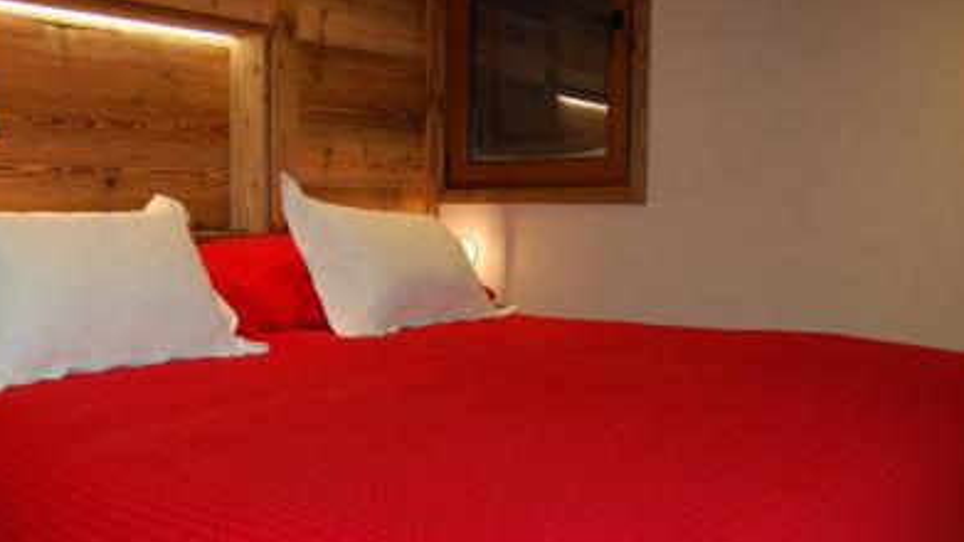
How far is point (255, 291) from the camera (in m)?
2.54
